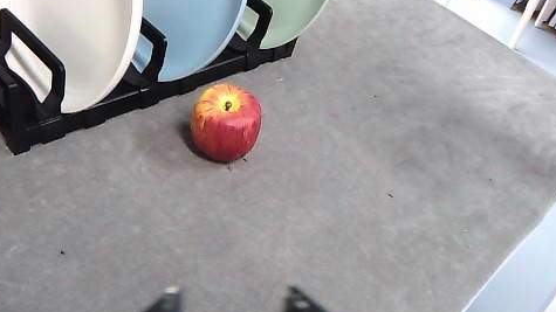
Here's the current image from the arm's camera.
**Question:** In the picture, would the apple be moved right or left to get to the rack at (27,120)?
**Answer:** left

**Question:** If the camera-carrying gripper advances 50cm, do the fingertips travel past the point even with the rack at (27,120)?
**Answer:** yes

